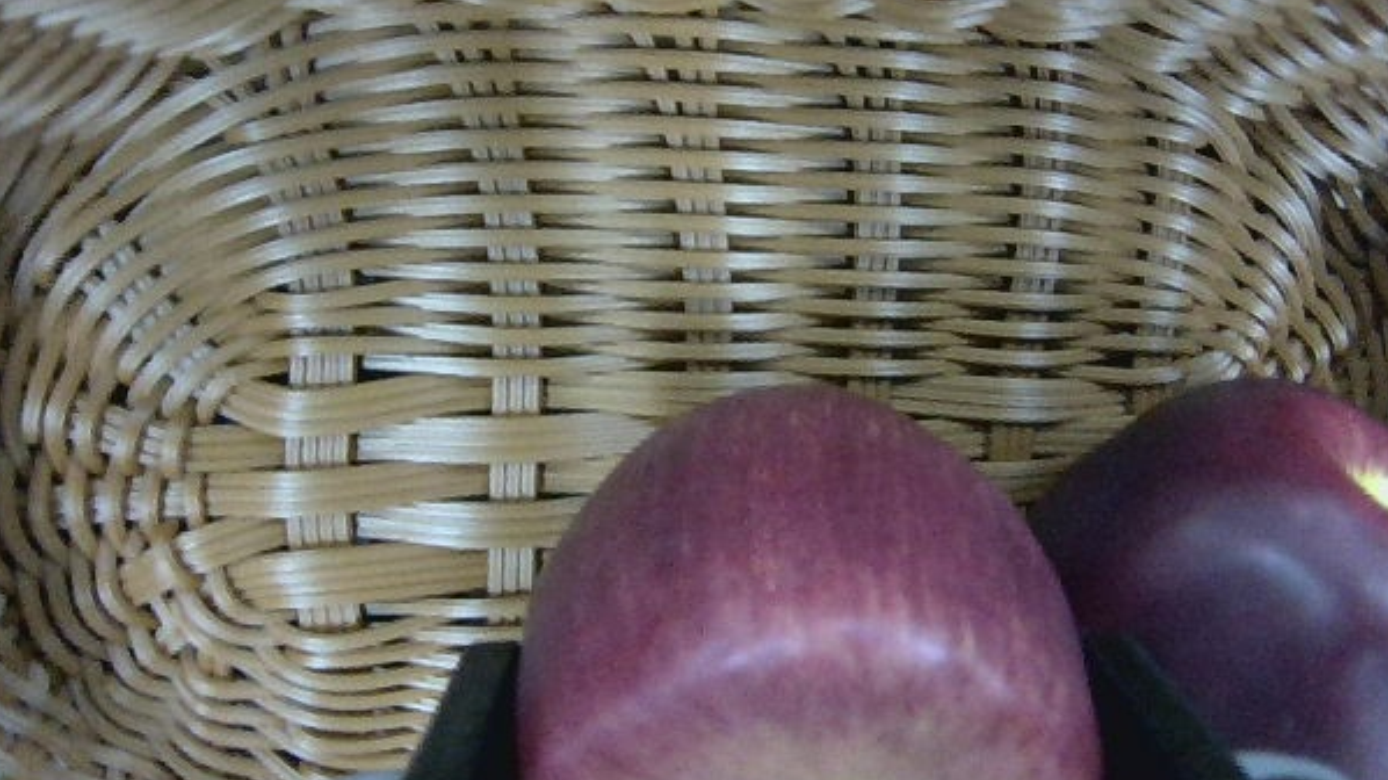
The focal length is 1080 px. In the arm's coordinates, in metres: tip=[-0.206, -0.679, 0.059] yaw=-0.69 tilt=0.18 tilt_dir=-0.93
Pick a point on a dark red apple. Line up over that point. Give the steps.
Dark red apple: at (799, 634)
Spot straight below the gripper: (733, 552)
Gap right in the image ≈ -0.009 m, after correcting for the viewing angle (in raw pixels, the point is right of the landing spot)
Gap up in the image ≈ 0.026 m, after correcting for the viewing angle (in raw pixels, the point is below the landing spot)
Image right, in the arm's axes = (cos(yaw), sin(yaw)) = (cos(-0.69), sin(-0.69)) = (0.771, -0.637)
Image up, in the arm's axes = (-sin(yaw), cos(yaw)) = (0.637, 0.771)
Move = gap right * image right + gap up * image up = -0.009 * (0.771, -0.637) + 0.026 * (0.637, 0.771) = (0.010, 0.026) m
Goal = tip + move = (-0.206, -0.679) + (0.010, 0.026) = (-0.196, -0.653) m
Distance to move = sqrt(0.010^2 + 0.026^2) = 0.028 m
Lined up before the move (within 0.02 m)? 0.028 >= 0.02, so no
